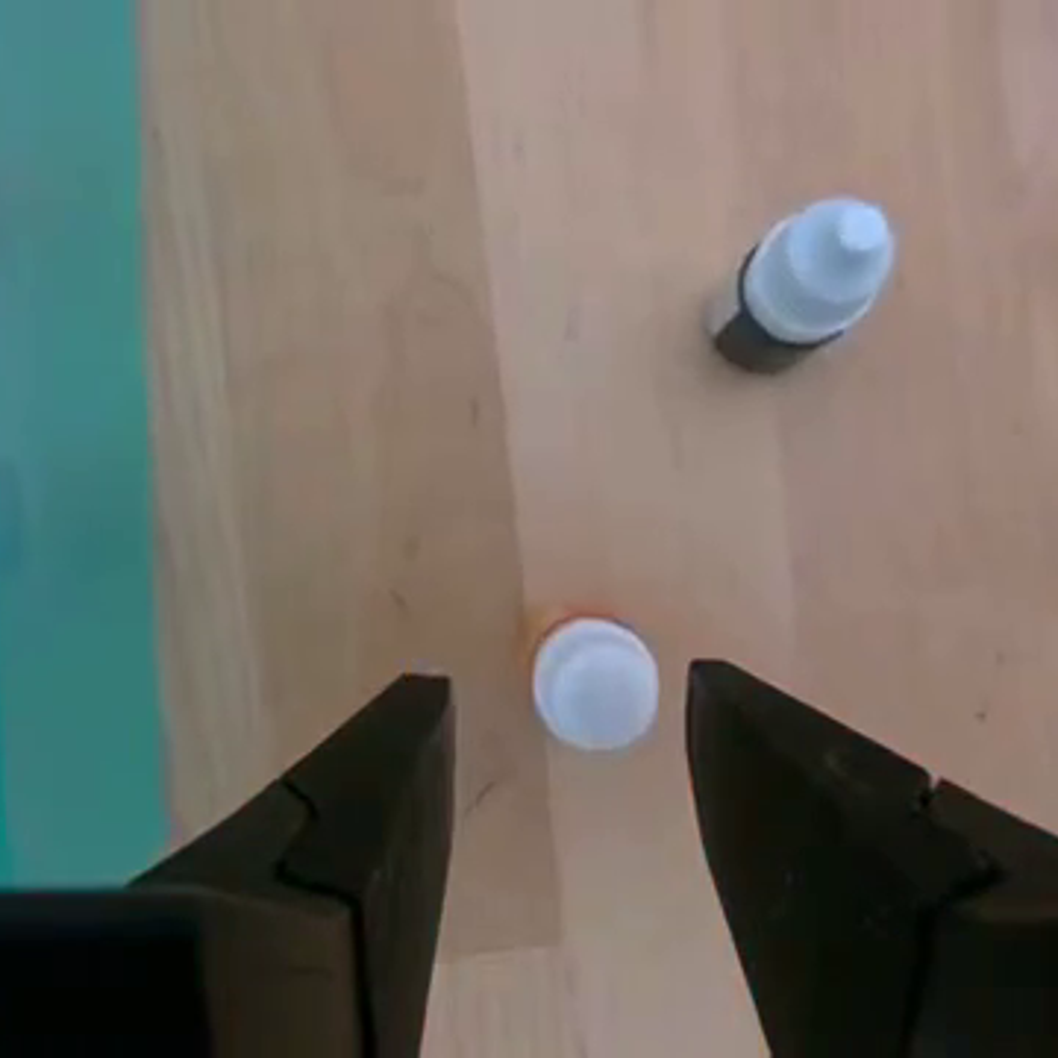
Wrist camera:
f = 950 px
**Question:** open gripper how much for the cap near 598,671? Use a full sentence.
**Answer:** The estimated width of the cap near 598,671 is 0.016 m.

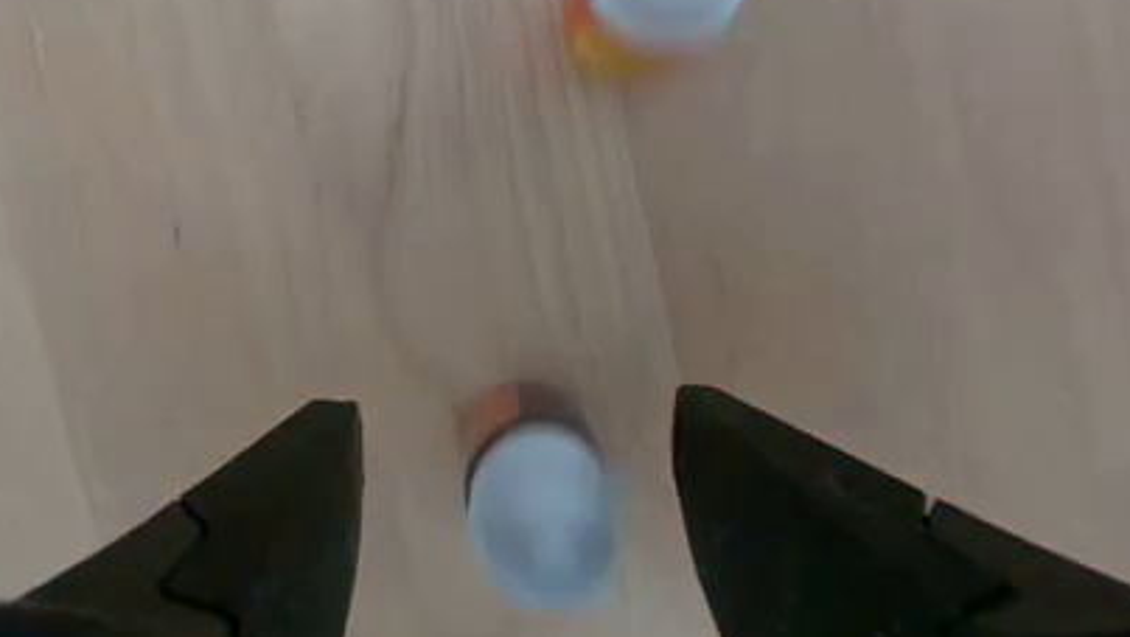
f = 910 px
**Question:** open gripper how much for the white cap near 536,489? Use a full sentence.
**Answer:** The estimated width of the white cap near 536,489 is 0.017 m.

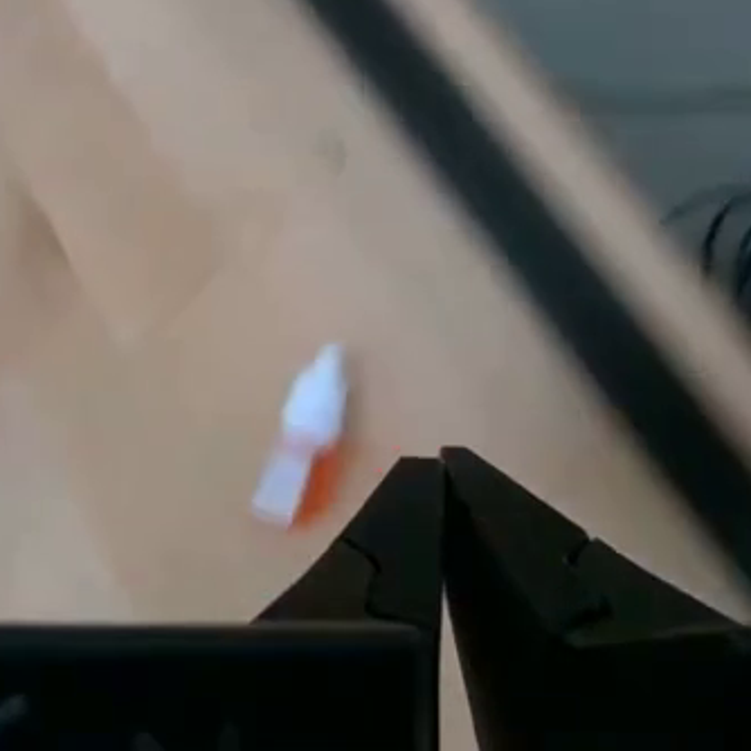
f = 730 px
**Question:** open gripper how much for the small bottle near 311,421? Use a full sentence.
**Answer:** The estimated width of the small bottle near 311,421 is 0.016 m.

